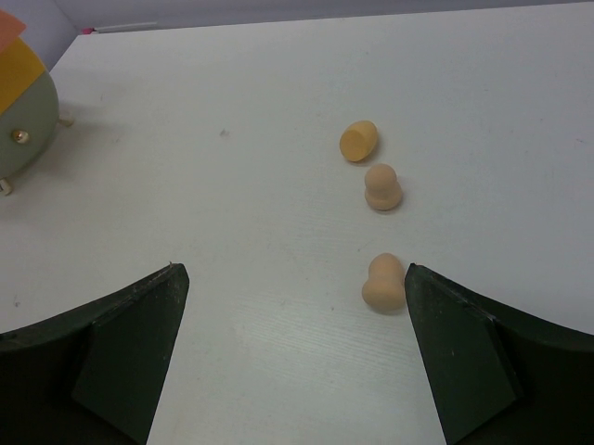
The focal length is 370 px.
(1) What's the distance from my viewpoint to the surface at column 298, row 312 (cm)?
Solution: Somewhere near 37.1cm.
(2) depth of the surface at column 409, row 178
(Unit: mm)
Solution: About 414mm from the camera.
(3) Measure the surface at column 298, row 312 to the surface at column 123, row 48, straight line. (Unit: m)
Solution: roughly 0.657m
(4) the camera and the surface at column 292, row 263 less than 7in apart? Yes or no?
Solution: no
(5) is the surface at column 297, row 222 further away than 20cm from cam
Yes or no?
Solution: yes
